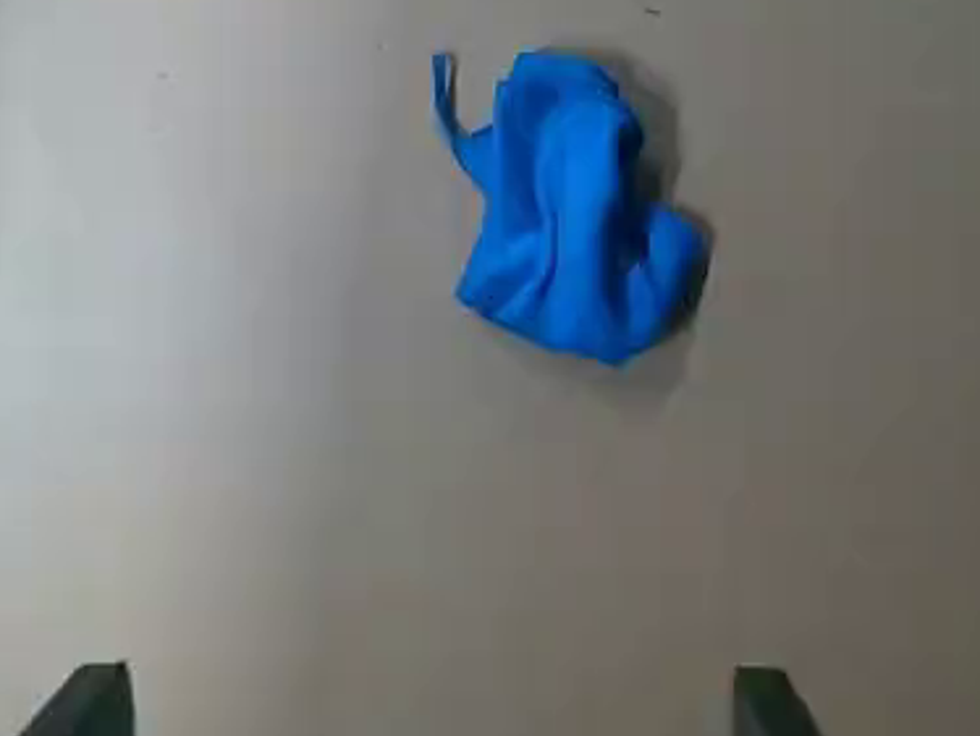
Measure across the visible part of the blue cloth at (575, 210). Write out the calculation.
Physical span ≈ 15.6 cm
Opposite edges: (557, 50), (592, 357)
Span in pixels = √((592 - 557)² + (357 - 50)²) = 309 px
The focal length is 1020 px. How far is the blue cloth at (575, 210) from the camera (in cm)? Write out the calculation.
Depth = focal length · physical span / span in pixels = 1020 · 15.6 / 309 = 51.5 cm
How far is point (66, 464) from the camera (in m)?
0.579
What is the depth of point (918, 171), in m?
0.535
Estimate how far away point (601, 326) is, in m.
0.519
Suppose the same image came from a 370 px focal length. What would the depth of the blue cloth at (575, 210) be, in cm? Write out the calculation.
Depth = focal length · physical span / span in pixels = 370 · 15.6 / 309 = 18.7 cm
